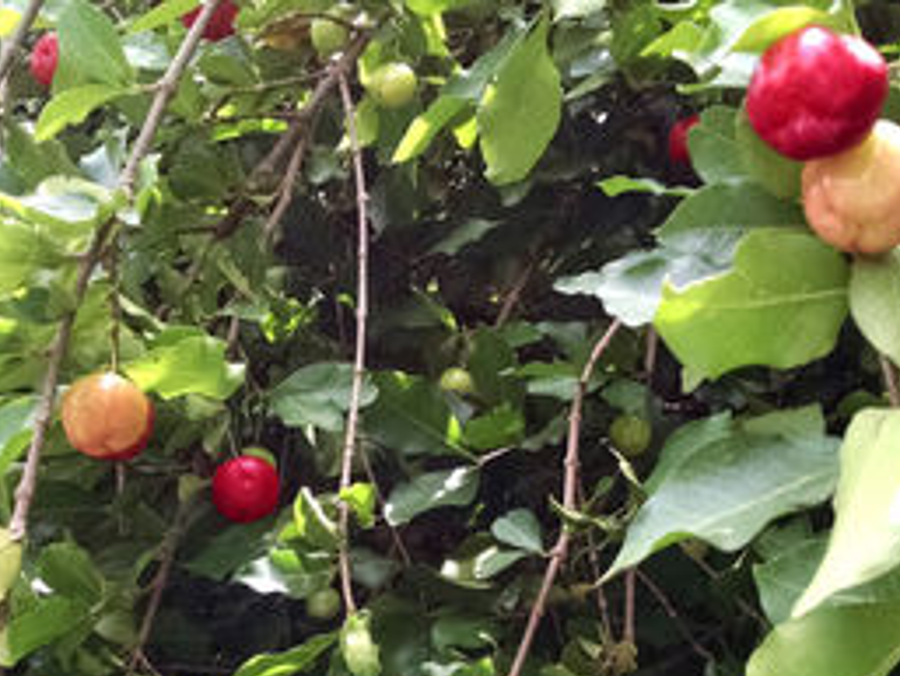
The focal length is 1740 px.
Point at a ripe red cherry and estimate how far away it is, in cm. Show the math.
Location: (817, 92)
Edge pixels: (754, 127), (880, 57)
Size in pixels = sqrt((880 - 754)**2 + (127 - 57)**2) = 144 px
True size ~ 2.3 cm
Distance from the camera = focal length * true size / size in pixels = 1740 * 2.3 / 144 = 27.8 cm
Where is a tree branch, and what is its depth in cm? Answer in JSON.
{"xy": [562, 541], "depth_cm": 39.2}
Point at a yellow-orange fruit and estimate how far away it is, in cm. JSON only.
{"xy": [870, 190], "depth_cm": 28.2}
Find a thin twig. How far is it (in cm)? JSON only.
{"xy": [355, 436], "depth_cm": 42.0}
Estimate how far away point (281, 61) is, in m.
0.482
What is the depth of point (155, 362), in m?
0.375
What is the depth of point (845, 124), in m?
0.280
